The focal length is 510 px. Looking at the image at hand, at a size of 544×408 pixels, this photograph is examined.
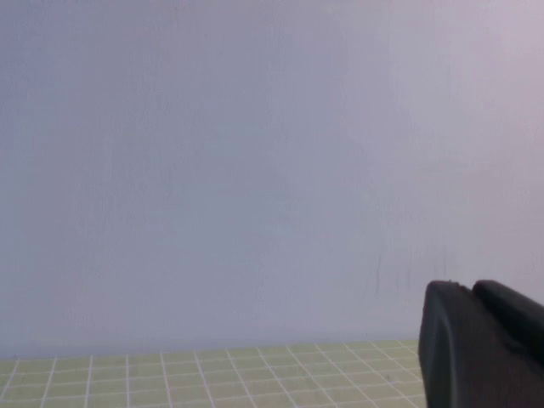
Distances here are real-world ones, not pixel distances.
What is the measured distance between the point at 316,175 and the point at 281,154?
0.07 metres

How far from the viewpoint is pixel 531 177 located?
89.6 cm

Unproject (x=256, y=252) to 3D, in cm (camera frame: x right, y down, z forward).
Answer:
(-2.0, 6.5, 80.2)

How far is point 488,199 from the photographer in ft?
2.90

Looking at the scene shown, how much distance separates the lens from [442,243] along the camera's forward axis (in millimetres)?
878

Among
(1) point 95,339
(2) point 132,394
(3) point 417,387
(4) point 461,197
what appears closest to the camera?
(2) point 132,394

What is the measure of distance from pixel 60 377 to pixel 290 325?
1.136 ft

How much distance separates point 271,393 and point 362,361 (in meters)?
0.18

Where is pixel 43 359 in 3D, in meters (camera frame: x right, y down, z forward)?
(-0.323, 0.212, 0.743)

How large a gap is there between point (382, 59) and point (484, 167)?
0.26m

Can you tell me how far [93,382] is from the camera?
0.68 metres

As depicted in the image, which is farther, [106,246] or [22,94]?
[106,246]

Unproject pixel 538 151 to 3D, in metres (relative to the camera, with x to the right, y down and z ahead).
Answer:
(0.463, -0.103, 0.890)

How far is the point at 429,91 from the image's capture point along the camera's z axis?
2.707 ft

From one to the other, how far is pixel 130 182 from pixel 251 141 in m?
0.19

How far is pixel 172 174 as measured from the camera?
752 mm

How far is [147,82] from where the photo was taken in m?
0.72

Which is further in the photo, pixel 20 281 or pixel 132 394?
pixel 20 281

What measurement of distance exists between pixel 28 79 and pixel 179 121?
20.3cm

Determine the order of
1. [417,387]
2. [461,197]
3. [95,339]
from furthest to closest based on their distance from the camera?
1. [461,197]
2. [95,339]
3. [417,387]

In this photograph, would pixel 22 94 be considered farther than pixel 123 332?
No

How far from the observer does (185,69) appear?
73.4 centimetres

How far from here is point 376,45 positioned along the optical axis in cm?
79.4
